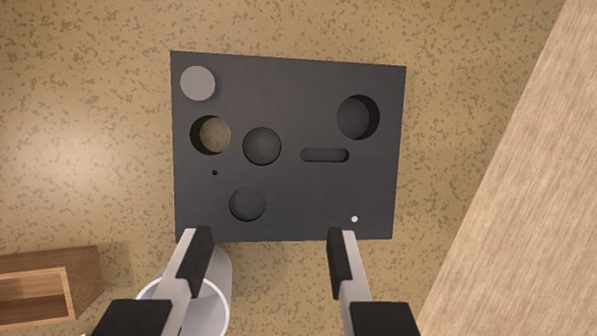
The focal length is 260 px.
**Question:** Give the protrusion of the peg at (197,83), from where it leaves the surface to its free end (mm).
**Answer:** 7mm

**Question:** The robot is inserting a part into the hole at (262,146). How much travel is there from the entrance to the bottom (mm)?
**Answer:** 17mm

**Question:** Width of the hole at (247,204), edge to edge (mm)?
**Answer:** 35mm

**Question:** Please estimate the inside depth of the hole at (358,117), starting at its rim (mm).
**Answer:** 26mm

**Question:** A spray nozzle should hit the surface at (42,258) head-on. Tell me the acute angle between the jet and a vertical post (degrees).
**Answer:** 90°

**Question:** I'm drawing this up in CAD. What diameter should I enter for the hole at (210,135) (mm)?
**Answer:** 36mm

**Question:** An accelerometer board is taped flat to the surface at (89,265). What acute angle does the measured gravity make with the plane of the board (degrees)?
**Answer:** 0°

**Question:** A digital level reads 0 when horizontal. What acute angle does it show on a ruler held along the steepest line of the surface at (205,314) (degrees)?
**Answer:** 85°

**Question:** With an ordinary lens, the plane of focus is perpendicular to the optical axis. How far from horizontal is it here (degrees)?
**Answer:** 11°

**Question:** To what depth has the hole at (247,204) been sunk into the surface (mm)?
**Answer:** 6mm

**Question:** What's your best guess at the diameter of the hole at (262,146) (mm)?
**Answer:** 36mm

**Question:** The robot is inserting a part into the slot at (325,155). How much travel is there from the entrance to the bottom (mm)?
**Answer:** 12mm

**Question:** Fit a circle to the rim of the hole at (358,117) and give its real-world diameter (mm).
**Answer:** 43mm

